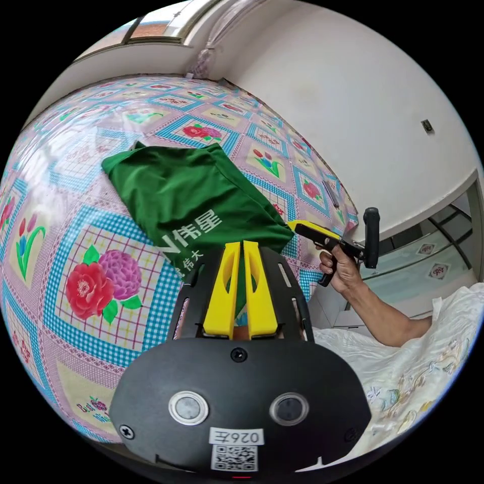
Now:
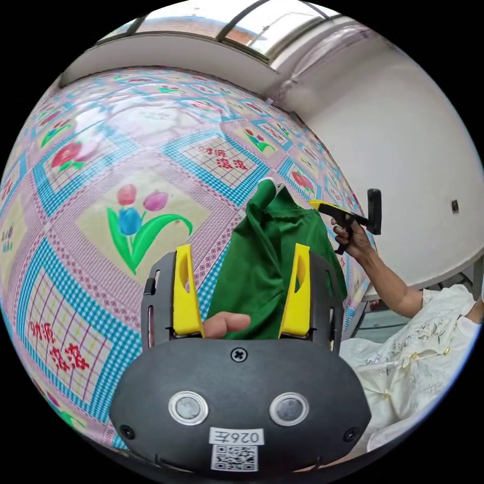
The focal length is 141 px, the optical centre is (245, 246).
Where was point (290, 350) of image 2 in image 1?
on the gripper
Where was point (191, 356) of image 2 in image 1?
on the gripper
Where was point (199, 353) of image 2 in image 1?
on the gripper
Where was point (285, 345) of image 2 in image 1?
on the gripper
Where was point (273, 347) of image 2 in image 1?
on the gripper
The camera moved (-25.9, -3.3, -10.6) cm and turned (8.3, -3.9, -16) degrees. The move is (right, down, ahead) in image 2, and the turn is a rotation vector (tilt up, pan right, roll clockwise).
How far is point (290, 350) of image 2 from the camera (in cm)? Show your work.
In image 1: it moves with the camera, so can't triangulate
Depth by eye ≈ 4.6 cm
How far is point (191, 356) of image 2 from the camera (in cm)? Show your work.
In image 1: it moves with the camera, so can't triangulate
Depth by eye ≈ 4.4 cm
